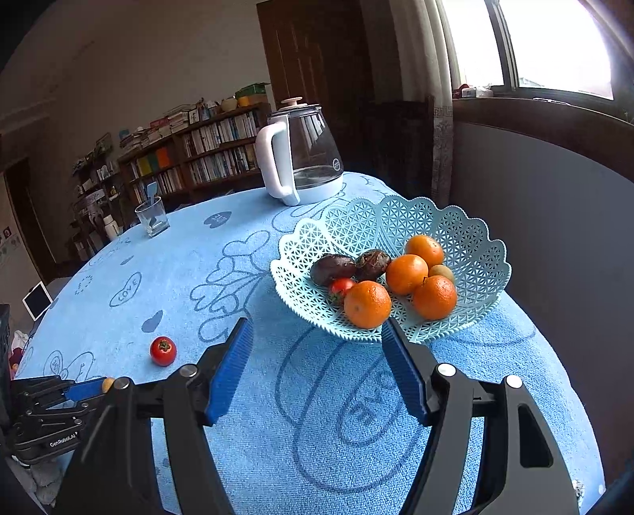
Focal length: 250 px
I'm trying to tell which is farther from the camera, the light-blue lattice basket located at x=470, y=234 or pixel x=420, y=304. the light-blue lattice basket located at x=470, y=234
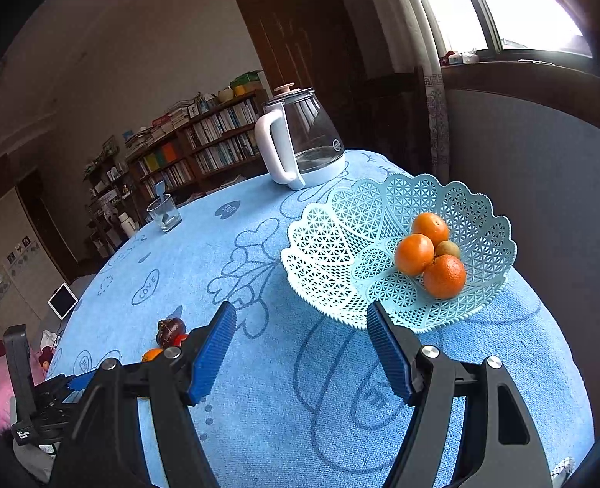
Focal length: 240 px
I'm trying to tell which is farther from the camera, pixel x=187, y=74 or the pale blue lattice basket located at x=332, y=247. pixel x=187, y=74
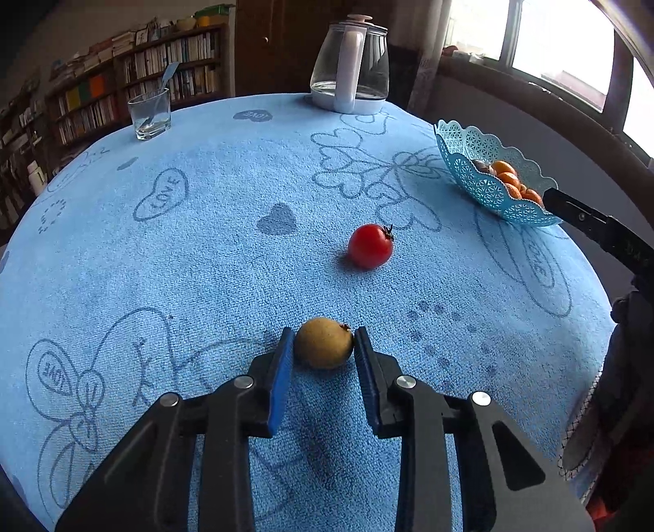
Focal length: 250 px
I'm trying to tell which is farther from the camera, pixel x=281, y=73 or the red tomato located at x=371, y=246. pixel x=281, y=73
